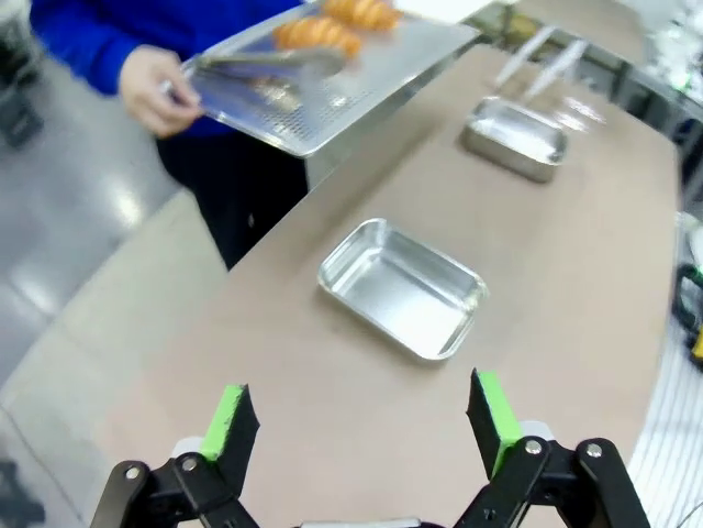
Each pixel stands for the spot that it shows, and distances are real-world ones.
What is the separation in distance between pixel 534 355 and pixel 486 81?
641 millimetres

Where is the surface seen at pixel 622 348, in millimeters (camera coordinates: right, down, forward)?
(390, 113, 476)

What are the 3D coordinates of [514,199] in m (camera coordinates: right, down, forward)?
(0.268, -0.116, 0.615)

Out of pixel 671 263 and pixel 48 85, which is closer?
pixel 671 263

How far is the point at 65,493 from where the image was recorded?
108.6 cm

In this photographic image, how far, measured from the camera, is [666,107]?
151.6cm

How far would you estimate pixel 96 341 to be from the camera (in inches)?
56.19

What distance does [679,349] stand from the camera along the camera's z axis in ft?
1.986

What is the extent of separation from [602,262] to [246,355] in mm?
550

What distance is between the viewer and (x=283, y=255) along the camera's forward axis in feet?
1.814

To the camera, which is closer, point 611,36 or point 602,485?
point 602,485

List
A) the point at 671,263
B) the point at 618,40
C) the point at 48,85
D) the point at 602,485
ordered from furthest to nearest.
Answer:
1. the point at 48,85
2. the point at 618,40
3. the point at 671,263
4. the point at 602,485

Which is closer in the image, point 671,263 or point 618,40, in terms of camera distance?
point 671,263

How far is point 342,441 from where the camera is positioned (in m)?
0.423

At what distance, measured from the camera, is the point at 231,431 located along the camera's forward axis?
0.111 m

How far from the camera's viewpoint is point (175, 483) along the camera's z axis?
0.288ft

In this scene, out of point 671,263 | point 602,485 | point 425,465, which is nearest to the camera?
point 602,485

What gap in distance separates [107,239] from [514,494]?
6.742 ft

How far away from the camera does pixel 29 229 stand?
1.757 m

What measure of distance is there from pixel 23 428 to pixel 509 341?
1.869 meters

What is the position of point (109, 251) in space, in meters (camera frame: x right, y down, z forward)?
(-1.162, -0.089, 1.665)

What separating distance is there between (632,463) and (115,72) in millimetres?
984

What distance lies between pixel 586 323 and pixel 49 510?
1849mm
